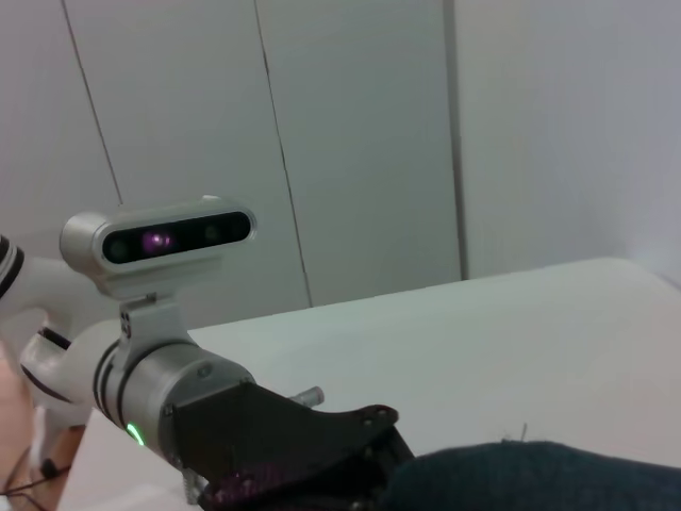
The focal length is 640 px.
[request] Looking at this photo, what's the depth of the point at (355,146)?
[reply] Roughly 1.44 metres
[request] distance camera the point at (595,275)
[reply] Roughly 0.73 metres
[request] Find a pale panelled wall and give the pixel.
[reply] (351,139)
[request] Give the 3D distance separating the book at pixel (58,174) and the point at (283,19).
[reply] Not visible
